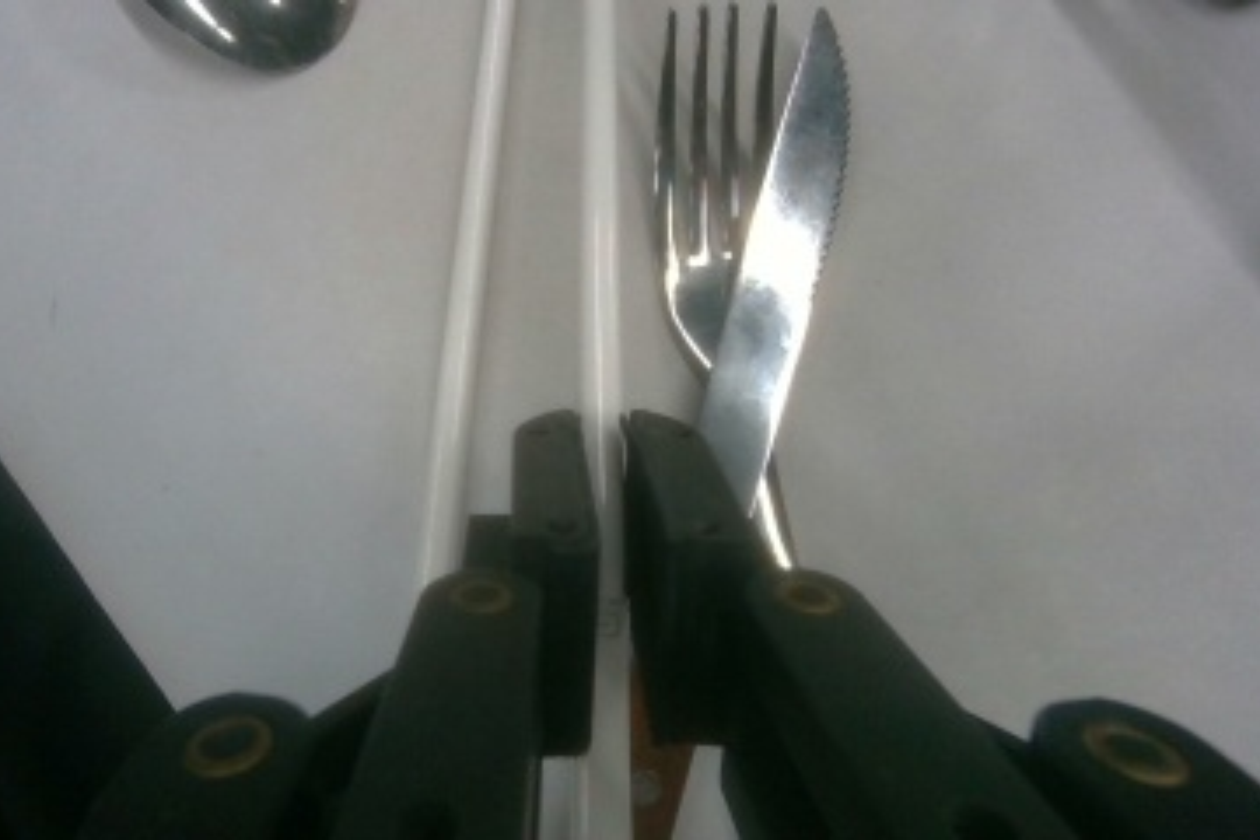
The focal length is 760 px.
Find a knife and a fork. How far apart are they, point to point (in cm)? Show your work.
Knife: at (789, 229), depth ~ 14.0 cm
Fork: at (708, 190), depth ~ 14.7 cm
Difference in the image plane ~ 1.6 cm
Depth difference = 14.7 - 14.0 = 0.7 cm
Distance = sqrt(difference in the image plane**2 + depth difference**2) = sqrt(1.6**2 + 0.7**2) = 1.7 cm
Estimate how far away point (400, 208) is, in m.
0.146
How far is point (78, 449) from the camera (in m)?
0.141
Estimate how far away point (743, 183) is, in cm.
14.6
